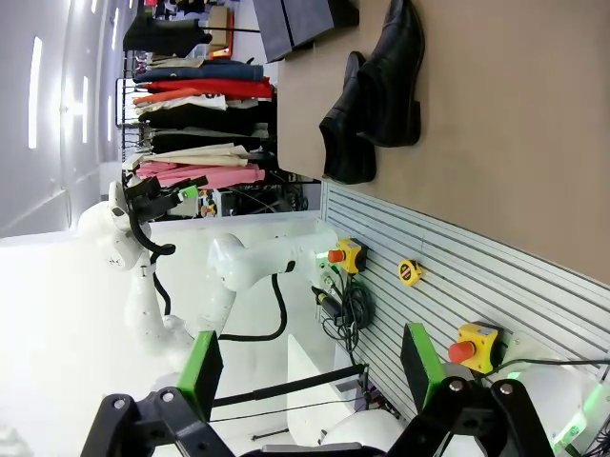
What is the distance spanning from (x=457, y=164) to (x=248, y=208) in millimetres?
3861

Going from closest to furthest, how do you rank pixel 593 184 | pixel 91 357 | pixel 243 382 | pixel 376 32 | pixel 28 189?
pixel 593 184, pixel 376 32, pixel 91 357, pixel 243 382, pixel 28 189

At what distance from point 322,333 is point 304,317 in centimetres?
10.9

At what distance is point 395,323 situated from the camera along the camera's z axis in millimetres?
888

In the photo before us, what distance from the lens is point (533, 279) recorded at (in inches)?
19.54

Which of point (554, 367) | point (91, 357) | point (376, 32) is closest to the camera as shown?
point (554, 367)

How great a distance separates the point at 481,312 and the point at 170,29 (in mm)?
2021

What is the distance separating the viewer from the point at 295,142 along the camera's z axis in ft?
3.349

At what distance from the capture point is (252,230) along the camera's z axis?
7.028 ft

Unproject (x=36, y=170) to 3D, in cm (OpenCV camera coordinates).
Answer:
(-344.6, -83.0, 341.5)

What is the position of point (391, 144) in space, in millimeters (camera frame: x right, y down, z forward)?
(136, -147, 532)

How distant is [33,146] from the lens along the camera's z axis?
331.5 centimetres

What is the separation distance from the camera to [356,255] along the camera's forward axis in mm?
968

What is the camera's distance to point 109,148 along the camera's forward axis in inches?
209.43

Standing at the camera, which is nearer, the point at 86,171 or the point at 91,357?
the point at 91,357

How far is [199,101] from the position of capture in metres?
1.761

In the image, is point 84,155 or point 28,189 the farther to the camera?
point 84,155

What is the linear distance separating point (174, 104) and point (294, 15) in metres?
1.235

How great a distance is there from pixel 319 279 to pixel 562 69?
91.9cm

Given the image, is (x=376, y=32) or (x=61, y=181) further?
(x=61, y=181)

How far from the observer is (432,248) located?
733mm

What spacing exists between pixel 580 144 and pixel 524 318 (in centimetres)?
34.3

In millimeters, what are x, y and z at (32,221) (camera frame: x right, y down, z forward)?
(-3393, -179, 3343)
